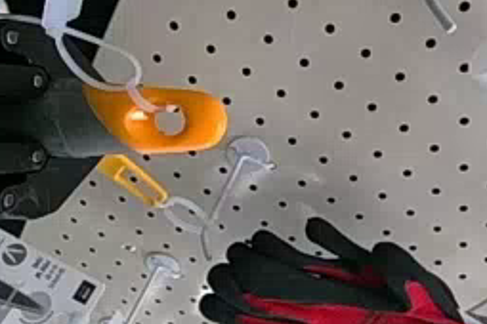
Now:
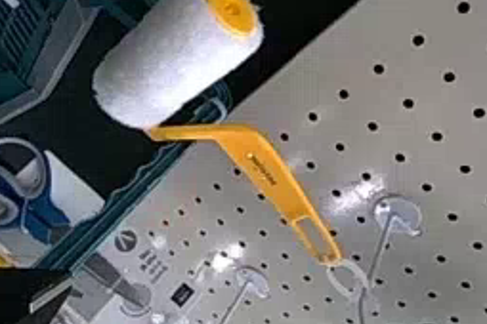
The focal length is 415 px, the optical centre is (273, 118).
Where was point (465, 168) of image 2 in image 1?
[282, 93]
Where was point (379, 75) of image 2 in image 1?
[176, 31]
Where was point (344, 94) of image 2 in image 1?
[159, 58]
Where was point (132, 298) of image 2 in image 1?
[31, 307]
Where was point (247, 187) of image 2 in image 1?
hidden
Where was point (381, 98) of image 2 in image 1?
[187, 51]
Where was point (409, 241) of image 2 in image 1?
[269, 175]
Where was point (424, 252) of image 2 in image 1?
[286, 181]
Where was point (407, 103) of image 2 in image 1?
[212, 50]
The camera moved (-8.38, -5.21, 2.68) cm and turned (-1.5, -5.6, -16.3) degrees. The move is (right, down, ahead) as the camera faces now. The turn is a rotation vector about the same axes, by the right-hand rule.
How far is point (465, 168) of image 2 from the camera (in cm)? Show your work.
Match in image 1: (282, 93)
Lens distortion: small
With the camera's turn undone = (282, 93) rotated by (1.5, 5.6, 16.3) degrees = (331, 91)
Parallax in x = 331 - 465 = -134 px
Pixels from centre = 331 - 273 = 58 px
Depth = (focal length × move right - pixels from centre × move ahead) / parallax = (415 × (-8.38) - 58 × 2.68) / (-134) = (-3477.7 - 155.44) / (-134) = -3633.14 / (-134) = 27.1 cm
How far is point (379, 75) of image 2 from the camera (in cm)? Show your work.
Match in image 1: (176, 31)
Lens distortion: small
With the camera's turn undone = (176, 31) rotated by (1.5, 5.6, 16.3) degrees = (246, 3)
Parallax in x = 246 - 379 = -133 px
Pixels from centre = 246 - 273 = -27 px
Depth = (focal length × move right - pixels from centre × move ahead) / parallax = (415 × (-8.38) - (-27) × 2.68) / (-133) = (-3477.7 - (-72.36)) / (-133) = -3405.34 / (-133) = 25.6 cm
